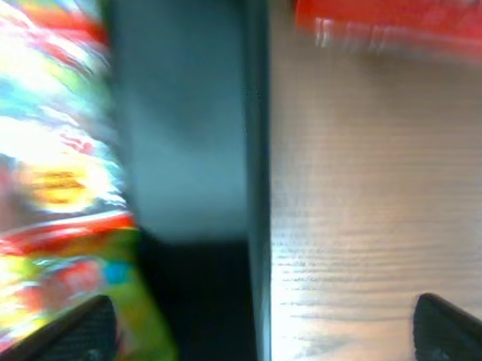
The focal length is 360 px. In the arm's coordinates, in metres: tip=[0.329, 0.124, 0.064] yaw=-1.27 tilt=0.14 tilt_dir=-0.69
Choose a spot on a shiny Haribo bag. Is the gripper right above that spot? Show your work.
Shiny Haribo bag: pixel (22, 230)
Spot straight below the gripper: (240, 210)
Offset right in the picture ≈ -0.082 m
Offset up in the picture ≈ 0.007 m (measured parallel to the ground, though from here the point appears below the landing spot)
Picture right, in the arm's axes = (cos(yaw), sin(yaw)) = (cos(-1.27), sin(-1.27)) = (0.296, -0.955)
Picture up, in the arm's axes = (-sin(yaw), cos(yaw)) = (0.955, 0.296)
Move = offset right * picture right + offset up * picture up = -0.082 * (0.296, -0.955) + 0.007 * (0.955, 0.296) = (-0.018, 0.080) m
New position = tip + move = (0.329, 0.124) + (-0.018, 0.080) = (0.311, 0.204) m
Length of the move = sqrt((-0.018)^2 + 0.080^2) = 0.082 m
Lined up (within 0.02 m)? 0.082 >= 0.02, so no
